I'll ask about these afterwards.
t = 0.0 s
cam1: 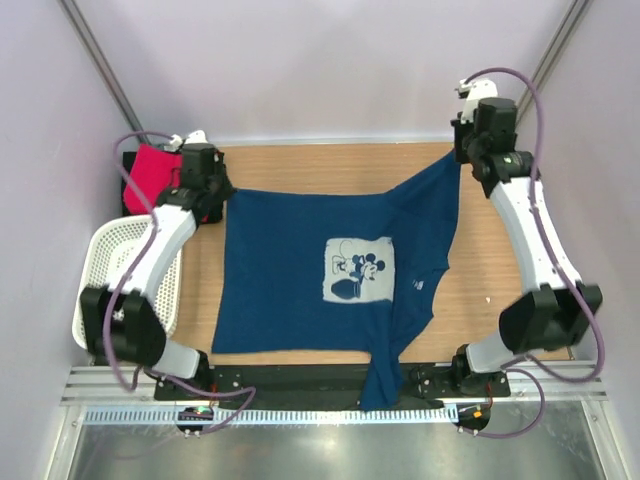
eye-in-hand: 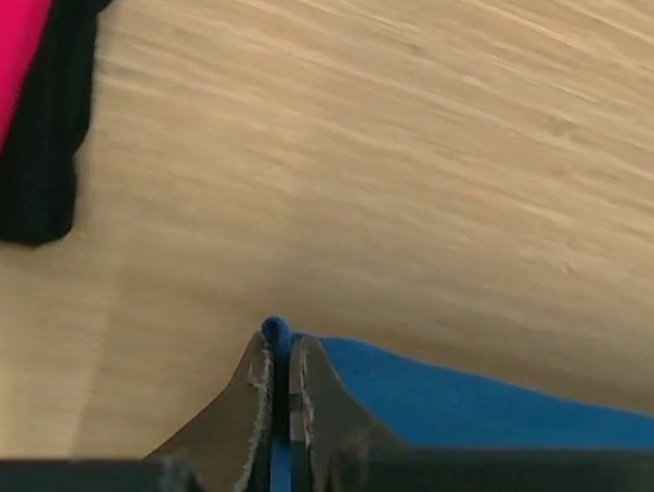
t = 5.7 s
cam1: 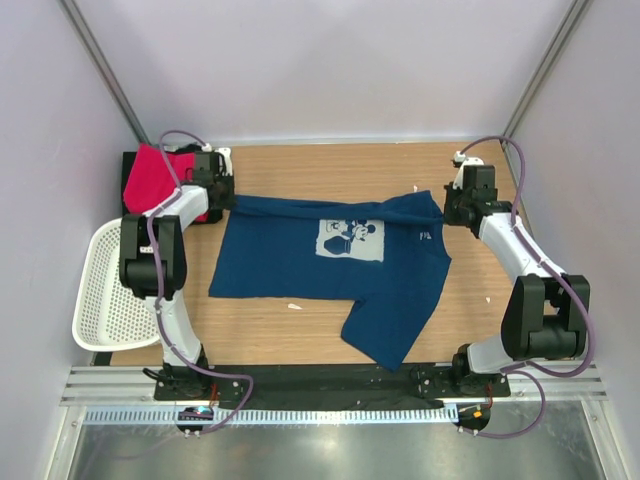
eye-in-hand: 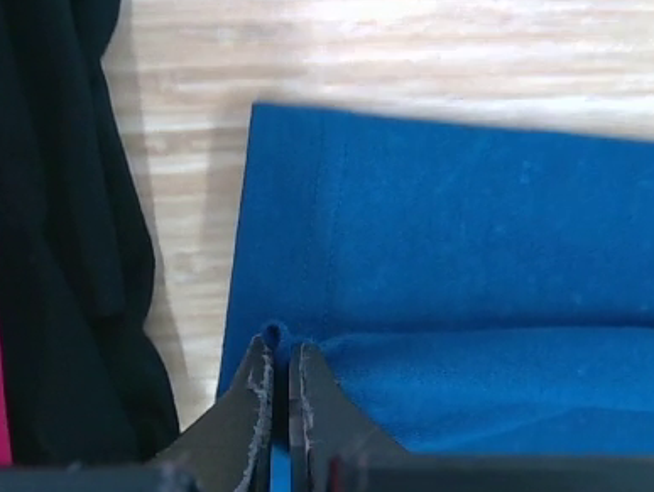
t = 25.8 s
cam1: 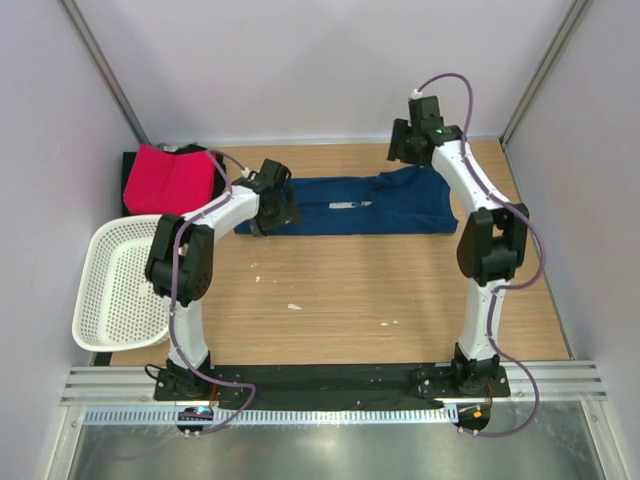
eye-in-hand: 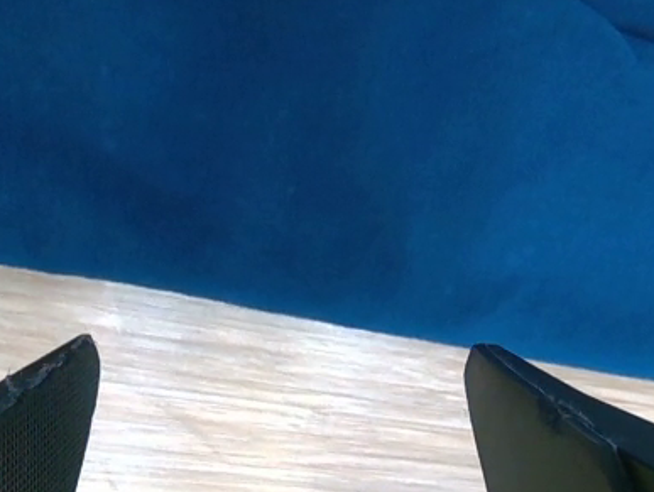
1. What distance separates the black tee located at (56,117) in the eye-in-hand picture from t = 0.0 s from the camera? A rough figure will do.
0.28m
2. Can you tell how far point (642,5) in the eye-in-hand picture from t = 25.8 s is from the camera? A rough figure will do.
0.16m
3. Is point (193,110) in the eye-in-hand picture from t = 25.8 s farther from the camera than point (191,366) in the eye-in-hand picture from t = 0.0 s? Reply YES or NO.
NO
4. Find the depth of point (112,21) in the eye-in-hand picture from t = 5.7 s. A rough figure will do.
0.17m
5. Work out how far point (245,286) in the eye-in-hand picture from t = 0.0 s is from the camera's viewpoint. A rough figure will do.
0.34m
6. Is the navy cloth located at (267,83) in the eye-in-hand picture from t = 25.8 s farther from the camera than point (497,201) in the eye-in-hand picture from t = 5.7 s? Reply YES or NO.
NO
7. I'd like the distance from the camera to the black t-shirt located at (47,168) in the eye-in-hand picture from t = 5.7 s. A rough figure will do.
0.15m
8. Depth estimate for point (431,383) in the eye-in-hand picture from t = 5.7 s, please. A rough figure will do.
0.18m
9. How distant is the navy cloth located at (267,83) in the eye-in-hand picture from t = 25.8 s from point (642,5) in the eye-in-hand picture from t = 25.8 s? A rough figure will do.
0.09m
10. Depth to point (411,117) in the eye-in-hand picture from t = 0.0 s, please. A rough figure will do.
0.37m
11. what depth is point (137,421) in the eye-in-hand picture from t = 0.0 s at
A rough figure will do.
0.31m
